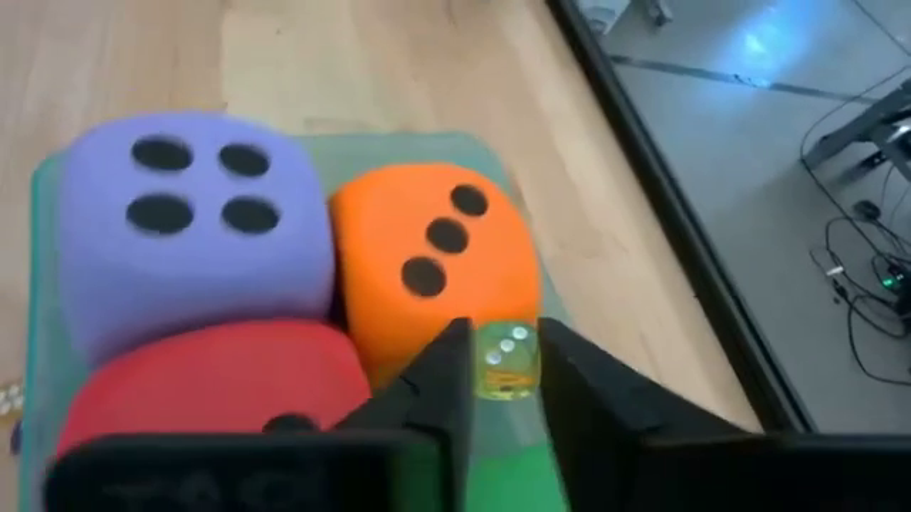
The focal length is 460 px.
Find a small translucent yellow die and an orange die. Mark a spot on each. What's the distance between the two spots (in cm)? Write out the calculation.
Small translucent yellow die: at (507, 361), depth ≈ 9.4 cm
Orange die: at (433, 256), depth ≈ 17.0 cm
Offset in the image plane ≈ 2.9 cm
Depth offset = 17.0 - 9.4 = 7.6 cm
Distance = √(offset in the image plane² + depth offset²) = √(2.9² + 7.6²) = 8.1 cm
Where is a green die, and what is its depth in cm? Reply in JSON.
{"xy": [520, 477], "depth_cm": 19.9}
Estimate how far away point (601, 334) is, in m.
0.281
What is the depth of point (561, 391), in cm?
8.4
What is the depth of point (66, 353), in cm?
13.6
